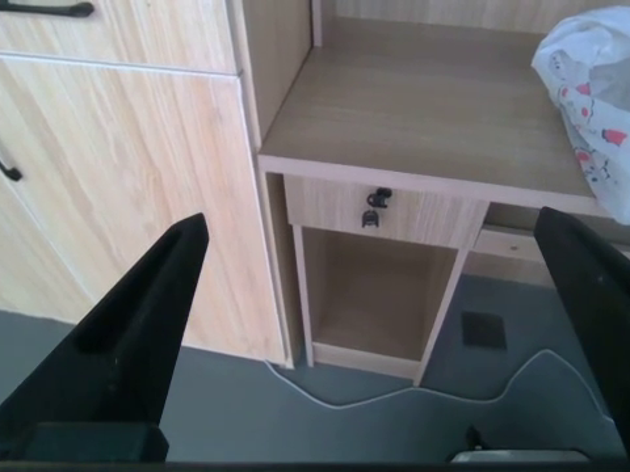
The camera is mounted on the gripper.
<question>Can you tell me whether pixel x=4, y=348 or pixel x=382, y=58 is closer to the camera?</question>
<answer>Pixel x=382, y=58</answer>
<question>Pixel x=3, y=344 closer than pixel x=398, y=81?</question>
<answer>No</answer>
<question>What depth would a depth sensor at the camera report for pixel x=246, y=244?</question>
<answer>68.0 cm</answer>
<question>What's the depth of pixel x=230, y=355 in this frame?</question>
<answer>105.3 cm</answer>
<question>Please tell me the depth of pixel x=499, y=282 as seen from the camera.</question>
<answer>114.2 cm</answer>
